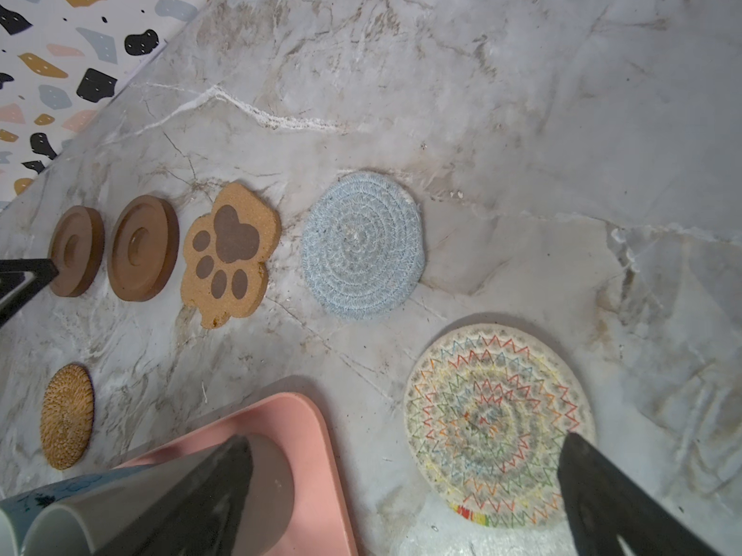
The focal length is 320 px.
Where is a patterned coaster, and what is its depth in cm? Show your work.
Location: (495, 397)
Edges: (458, 513), (532, 337)
Size in the image = √((532 − 458)² + (513 − 337)²) = 191 px
Real size ≈ 10.6 cm
Distance from the camera = focal length × real size / size in the image = 320 × 10.6 / 191 = 17.8 cm
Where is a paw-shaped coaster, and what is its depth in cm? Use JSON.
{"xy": [233, 237], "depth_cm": 28.9}
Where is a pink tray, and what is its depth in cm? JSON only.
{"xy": [284, 417], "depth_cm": 24.3}
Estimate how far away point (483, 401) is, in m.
0.189
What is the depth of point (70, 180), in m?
0.447
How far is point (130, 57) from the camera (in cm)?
43.3
